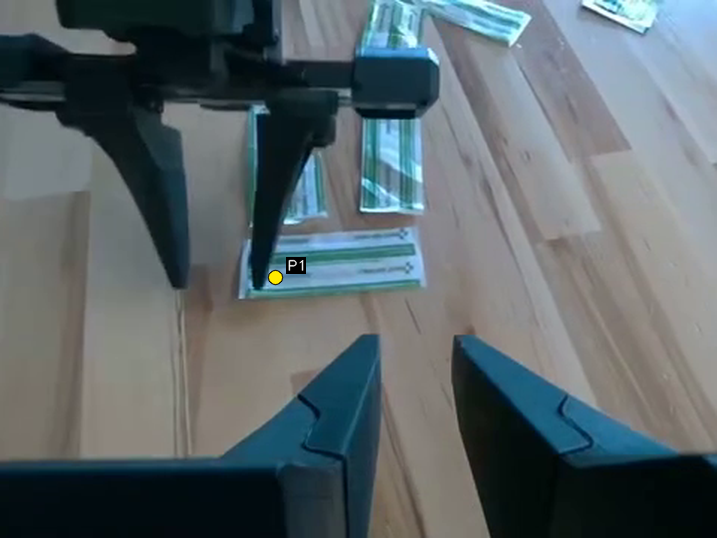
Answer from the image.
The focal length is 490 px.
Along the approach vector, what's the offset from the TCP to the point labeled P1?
Around 12.7 centimetres to go.

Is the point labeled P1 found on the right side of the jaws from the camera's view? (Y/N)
N

